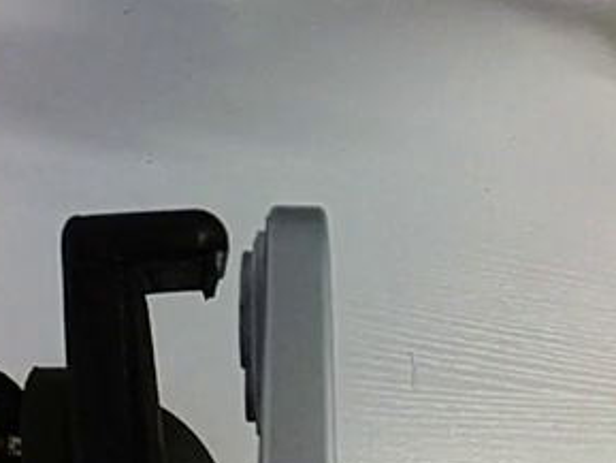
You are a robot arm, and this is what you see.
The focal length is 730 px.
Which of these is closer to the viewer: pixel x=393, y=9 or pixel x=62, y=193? pixel x=62, y=193
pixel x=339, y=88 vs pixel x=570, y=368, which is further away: pixel x=339, y=88
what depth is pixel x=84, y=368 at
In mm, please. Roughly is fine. 101
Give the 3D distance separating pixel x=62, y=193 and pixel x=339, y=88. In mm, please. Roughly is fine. 161
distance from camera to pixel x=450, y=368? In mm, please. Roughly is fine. 336
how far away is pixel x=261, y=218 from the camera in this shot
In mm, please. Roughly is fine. 356
